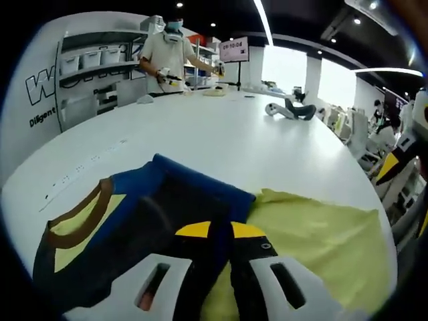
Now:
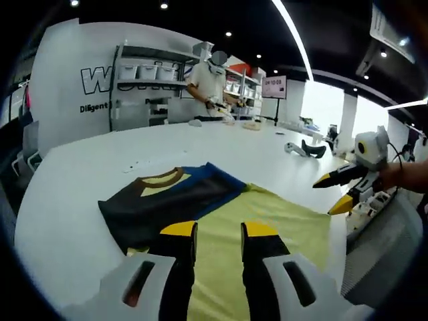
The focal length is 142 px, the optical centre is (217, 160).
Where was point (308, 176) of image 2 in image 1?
[317, 146]
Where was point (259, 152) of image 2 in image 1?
[238, 120]
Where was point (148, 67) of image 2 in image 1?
[91, 54]
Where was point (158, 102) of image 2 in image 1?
[107, 90]
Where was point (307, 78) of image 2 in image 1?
[267, 43]
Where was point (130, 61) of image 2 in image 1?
[72, 53]
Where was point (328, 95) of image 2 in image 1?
[290, 59]
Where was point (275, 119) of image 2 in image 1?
[237, 84]
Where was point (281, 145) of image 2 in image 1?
[259, 108]
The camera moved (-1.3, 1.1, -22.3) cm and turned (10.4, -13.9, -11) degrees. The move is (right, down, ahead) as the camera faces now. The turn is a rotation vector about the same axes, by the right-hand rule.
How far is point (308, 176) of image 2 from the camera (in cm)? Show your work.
Same point in image 1: (317, 146)
Lens distortion: too large to triangulate
Estimated depth ≈ 45.7 cm
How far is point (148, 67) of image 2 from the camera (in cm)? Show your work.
Same point in image 1: (91, 54)
Lens distortion: too large to triangulate
Estimated depth ≈ 157.1 cm
